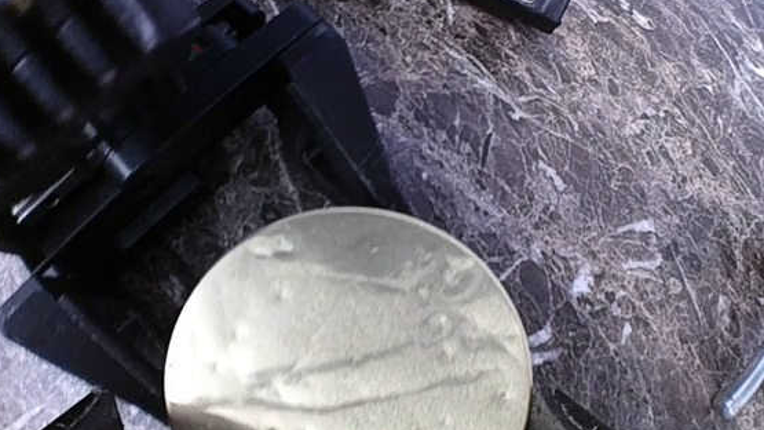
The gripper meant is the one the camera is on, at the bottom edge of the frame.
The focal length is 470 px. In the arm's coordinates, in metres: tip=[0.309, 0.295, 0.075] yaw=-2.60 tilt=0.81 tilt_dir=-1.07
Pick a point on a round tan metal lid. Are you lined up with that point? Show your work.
Round tan metal lid: pixel (348, 360)
Spot straight below the gripper: (322, 422)
Gap right in the image ≈ 0.006 m
Gap up in the image ≈ 0.014 m
Image right, in the arm's axes = (cos(yaw), sin(yaw)) = (cos(-2.60), sin(-2.60)) = (-0.857, -0.516)
Image up, in the arm's axes = (-sin(yaw), cos(yaw)) = (0.516, -0.857)
Move = gap right · image right + gap up · image up = 0.006 · (-0.857, -0.516) + 0.014 · (0.516, -0.857) = (0.002, -0.015) m
Goal = tip + move = (0.309, 0.295) + (0.002, -0.015) = (0.311, 0.280) m
Distance to move = √(0.002² + (-0.015)²) = 0.015 m
Lined up (within 0.02 m)? 0.015 < 0.02, so yes
